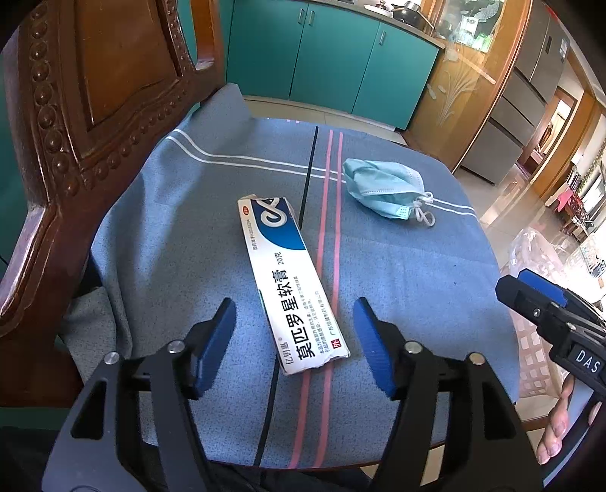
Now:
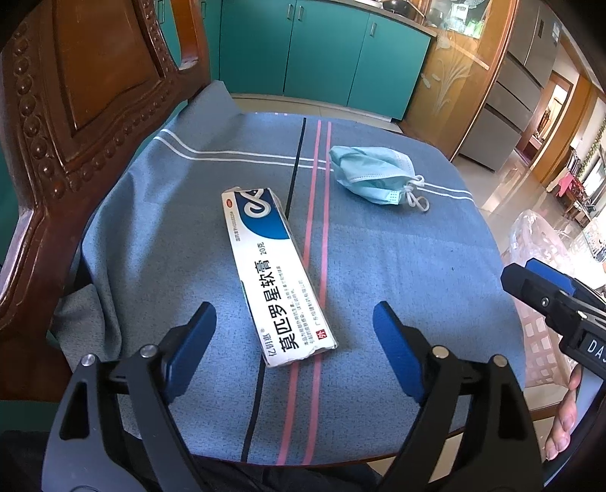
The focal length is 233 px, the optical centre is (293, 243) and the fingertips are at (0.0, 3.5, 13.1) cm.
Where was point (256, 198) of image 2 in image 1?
[272, 207]
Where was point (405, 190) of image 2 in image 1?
[414, 206]
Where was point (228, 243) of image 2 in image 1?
[244, 251]
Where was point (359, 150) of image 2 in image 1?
[372, 164]
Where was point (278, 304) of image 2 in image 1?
[295, 314]
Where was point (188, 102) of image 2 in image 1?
[201, 103]
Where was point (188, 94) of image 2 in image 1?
[203, 95]
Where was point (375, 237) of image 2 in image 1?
[384, 250]
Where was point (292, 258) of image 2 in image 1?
[309, 269]
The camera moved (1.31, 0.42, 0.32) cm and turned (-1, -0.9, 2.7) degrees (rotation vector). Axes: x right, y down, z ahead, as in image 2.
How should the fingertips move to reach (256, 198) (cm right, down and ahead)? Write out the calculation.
Match in image 1: (272, 207)
Lens distortion: small
With the camera's turn undone = (272, 207) rotated by (1, 0.9, -2.7) degrees = (274, 204)
Shift in x = 274 - 256 = 18 px
Pixels from centre = 274 - 293 = -19 px
Depth = (focal length * move right - pixels from centre * move ahead) / shift = (233 * 1.31 - (-19) * 0.32) / 18 = (305.23 - (-6.08)) / 18 = 311.31 / 18 = 17.3 cm
Right of the camera = (x - centre x) * depth / focal length = (256 - 293) * 17.3 / 233 = -2.7 cm
Down from the camera = (y - centre y) * depth / focal length = (198 - 243) * 17.3 / 233 = -3.3 cm
From the fingertips = (right, down, depth) - fingertips = (-2.7, -3.3, 17.3) - (0.0, 3.5, 13.1) = (-2.7, -6.8, 4.2) cm
If I closed now, would that point be between the fingertips? no
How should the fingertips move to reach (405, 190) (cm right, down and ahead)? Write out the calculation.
Match in image 1: (414, 206)
Lens distortion: too large to triangulate
Depth by eye: about 18.4 cm
Right of the camera: about 9.8 cm
Down from the camera: about -4.6 cm
From the fingertips = (right, down, depth) - fingertips = (9.8, -4.6, 18.4) - (0.0, 3.5, 13.1) = (9.8, -8.1, 5.3) cm
If I closed now, would that point be between the fingertips? no
